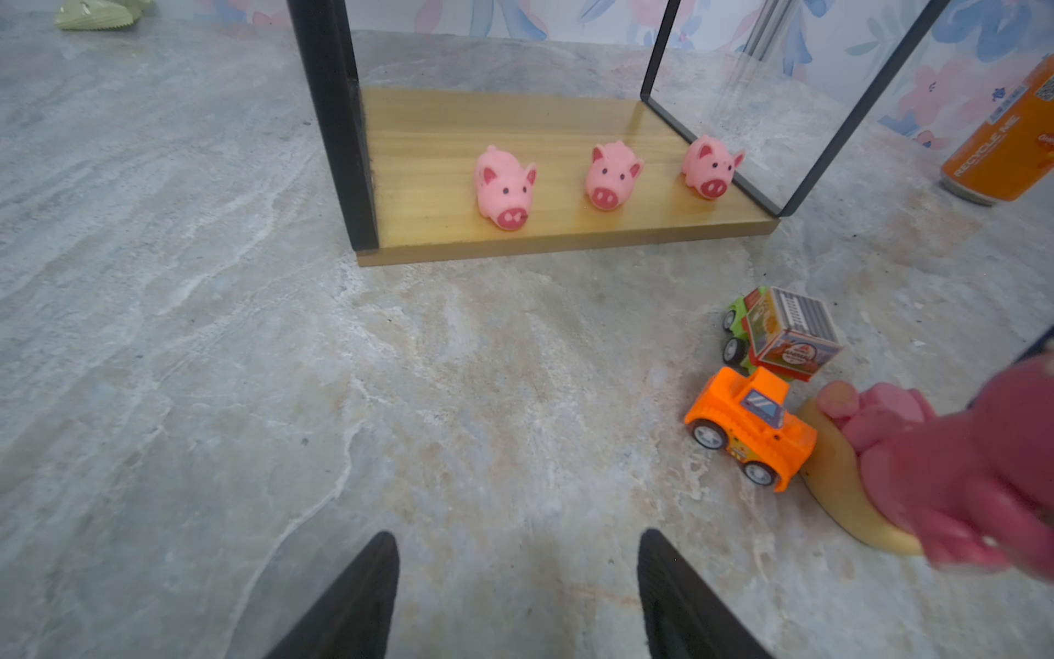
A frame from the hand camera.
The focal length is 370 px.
Checking: how far is the black frame post near [335, 56] from my camera right now?
4.9 in

How far should the jaws open to grab the pink cartoon figurine near [503, 179]?
1.3 in

Distance of the orange car from the lens?
5.8 in

How far off is the pink cartoon figurine near [503, 179] from whoever took this picture?
7.8 in

